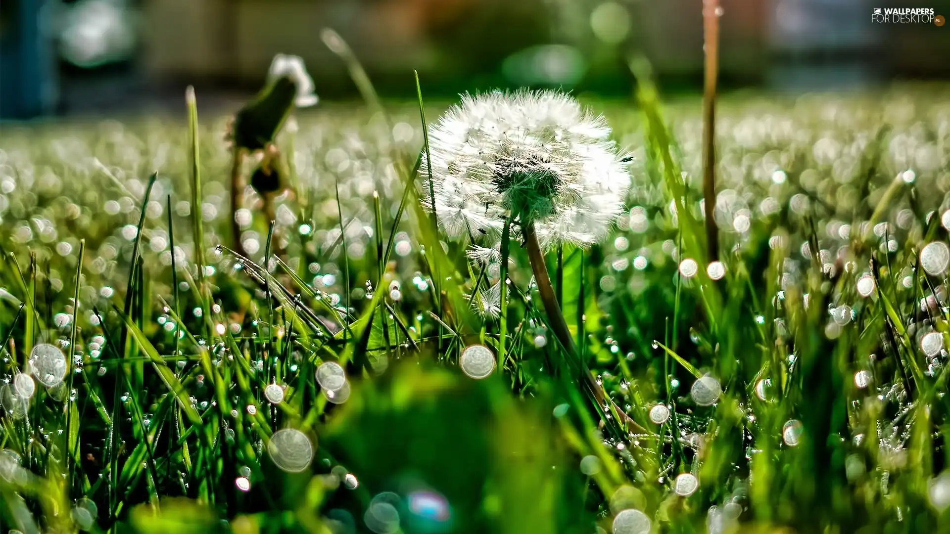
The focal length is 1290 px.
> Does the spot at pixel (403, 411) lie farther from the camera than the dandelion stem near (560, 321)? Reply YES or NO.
NO
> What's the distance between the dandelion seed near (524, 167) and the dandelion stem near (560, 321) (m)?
roughly 0.034 m
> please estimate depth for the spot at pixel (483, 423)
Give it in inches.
roughly 8.0 in
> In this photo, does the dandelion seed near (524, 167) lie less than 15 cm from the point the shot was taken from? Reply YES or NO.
NO
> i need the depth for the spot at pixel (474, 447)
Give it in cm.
roughly 20.3 cm
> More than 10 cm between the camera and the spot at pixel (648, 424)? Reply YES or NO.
YES
